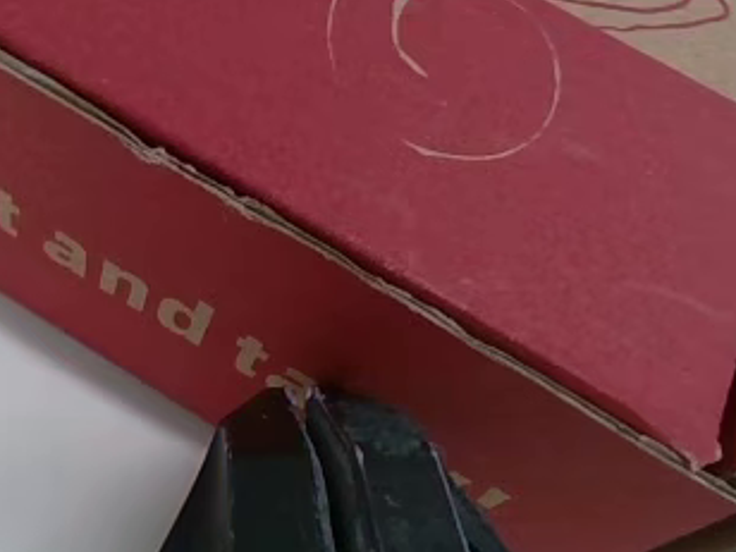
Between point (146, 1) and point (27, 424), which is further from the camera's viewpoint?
point (27, 424)

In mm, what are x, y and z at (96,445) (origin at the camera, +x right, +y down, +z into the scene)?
(-34, 22, 116)

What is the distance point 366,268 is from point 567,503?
0.113ft

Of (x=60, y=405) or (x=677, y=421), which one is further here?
(x=60, y=405)

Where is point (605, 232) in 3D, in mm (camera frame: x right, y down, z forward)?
(22, -4, 92)

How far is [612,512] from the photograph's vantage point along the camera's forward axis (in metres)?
0.10

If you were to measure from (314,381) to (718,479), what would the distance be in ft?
0.13

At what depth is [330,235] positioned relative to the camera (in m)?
0.08

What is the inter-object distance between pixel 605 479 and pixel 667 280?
1.9cm

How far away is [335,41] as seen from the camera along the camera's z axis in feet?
0.31

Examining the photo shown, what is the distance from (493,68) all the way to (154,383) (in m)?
0.05

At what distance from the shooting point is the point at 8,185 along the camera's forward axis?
9.8 cm

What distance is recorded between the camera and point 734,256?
0.320 feet

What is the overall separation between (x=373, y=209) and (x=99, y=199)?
0.03m

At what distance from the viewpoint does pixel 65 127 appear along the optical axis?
0.09m

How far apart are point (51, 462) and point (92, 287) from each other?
0.082 feet

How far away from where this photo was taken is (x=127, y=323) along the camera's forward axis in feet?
0.35

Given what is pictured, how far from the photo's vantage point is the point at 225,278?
0.307 ft

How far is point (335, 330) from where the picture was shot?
3.63 inches

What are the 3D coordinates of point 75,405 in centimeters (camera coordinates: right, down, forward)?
(-3.8, 1.7, 11.7)

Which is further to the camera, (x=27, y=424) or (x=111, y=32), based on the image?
(x=27, y=424)
